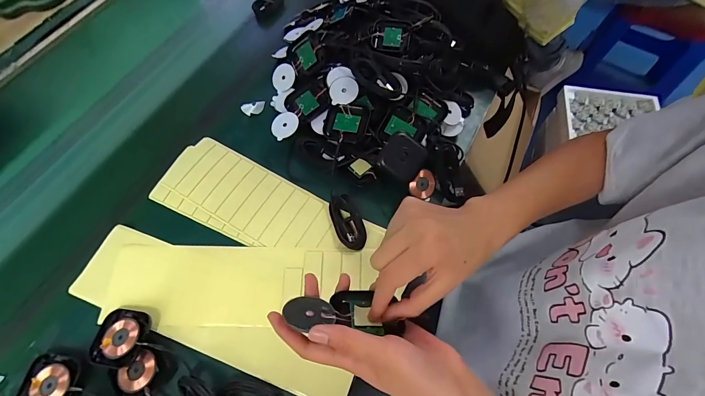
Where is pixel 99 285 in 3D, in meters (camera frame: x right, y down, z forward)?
(-0.313, 0.108, 0.412)

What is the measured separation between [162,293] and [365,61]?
39.7 centimetres

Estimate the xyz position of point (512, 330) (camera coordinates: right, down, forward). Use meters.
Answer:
(0.174, 0.144, 0.363)

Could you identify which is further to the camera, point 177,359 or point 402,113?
point 402,113

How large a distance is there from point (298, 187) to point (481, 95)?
0.327 meters

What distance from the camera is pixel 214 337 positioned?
15.50 inches

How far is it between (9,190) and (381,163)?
2.077 feet

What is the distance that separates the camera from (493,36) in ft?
1.802

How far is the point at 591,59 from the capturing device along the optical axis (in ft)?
4.253

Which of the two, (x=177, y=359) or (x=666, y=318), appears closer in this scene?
(x=666, y=318)

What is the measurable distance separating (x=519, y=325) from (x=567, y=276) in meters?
0.088

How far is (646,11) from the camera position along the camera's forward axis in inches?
41.90

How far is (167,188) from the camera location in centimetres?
46.7

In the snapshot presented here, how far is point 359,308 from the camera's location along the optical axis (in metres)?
0.281

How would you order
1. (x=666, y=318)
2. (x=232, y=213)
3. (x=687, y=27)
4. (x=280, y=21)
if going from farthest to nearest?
(x=687, y=27), (x=280, y=21), (x=232, y=213), (x=666, y=318)

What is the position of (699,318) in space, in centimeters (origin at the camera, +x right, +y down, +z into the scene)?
(19.9, 6.9, 19.1)

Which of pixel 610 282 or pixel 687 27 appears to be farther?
pixel 687 27

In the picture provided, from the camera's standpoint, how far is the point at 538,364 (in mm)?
287

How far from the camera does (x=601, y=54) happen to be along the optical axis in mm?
1297

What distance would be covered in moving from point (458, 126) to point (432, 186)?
10.9 centimetres

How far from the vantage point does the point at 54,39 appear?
1.990 feet

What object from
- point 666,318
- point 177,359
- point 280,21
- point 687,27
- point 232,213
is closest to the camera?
point 666,318

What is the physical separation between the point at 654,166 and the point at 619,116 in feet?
2.594
